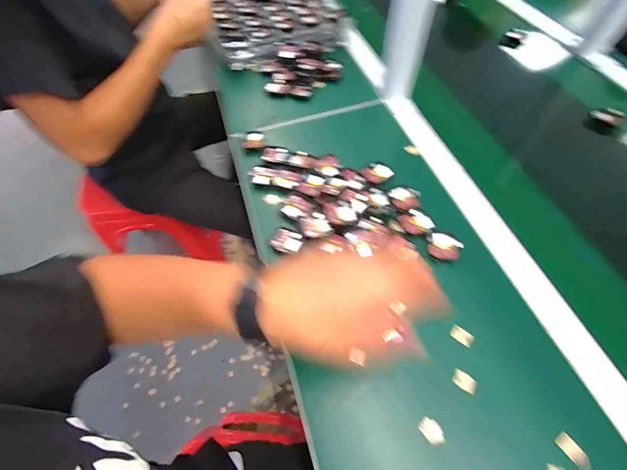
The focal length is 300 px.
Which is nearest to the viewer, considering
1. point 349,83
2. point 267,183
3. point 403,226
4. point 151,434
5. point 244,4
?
point 403,226

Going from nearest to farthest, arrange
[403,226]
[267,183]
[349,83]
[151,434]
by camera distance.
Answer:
[403,226] < [267,183] < [349,83] < [151,434]

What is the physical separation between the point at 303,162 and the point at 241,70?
0.317m

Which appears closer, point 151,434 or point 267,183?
point 267,183

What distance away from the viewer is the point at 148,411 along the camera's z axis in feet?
3.156

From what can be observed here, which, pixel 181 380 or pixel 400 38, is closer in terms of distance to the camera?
pixel 400 38

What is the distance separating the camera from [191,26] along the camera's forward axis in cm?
54.4

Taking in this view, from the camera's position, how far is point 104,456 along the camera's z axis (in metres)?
0.217

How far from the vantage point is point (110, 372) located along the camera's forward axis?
1.001m

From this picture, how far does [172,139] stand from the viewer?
83.4 cm

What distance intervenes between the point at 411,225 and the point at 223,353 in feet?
2.850

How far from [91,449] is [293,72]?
645 mm

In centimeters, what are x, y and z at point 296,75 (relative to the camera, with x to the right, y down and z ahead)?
(-3.5, -32.5, 62.0)

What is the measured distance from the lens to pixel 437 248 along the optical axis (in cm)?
41.2

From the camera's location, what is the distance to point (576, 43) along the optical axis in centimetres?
66.2

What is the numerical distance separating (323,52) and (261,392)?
0.986 metres

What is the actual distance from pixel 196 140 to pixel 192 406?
838 mm

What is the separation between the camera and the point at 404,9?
0.466 m

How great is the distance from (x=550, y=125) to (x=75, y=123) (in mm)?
1002

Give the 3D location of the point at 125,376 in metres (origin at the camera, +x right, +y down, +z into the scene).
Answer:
(-0.622, 0.469, 1.008)

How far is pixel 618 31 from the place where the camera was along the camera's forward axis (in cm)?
59.8

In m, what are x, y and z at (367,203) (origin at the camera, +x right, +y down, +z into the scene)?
(0.078, -0.046, 0.445)

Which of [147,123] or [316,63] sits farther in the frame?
[147,123]
